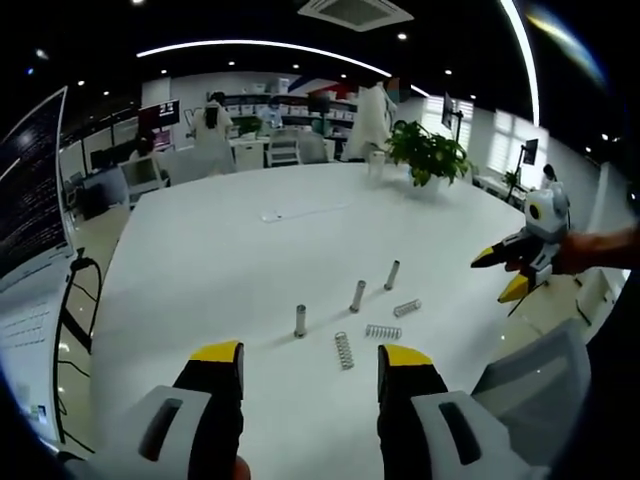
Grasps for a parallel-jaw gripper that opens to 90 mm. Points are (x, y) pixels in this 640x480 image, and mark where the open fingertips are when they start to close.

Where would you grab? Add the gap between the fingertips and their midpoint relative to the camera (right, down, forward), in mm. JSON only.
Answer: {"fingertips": [[293, 315], [309, 331]], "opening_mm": 33, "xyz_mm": [-18, 95, 262]}

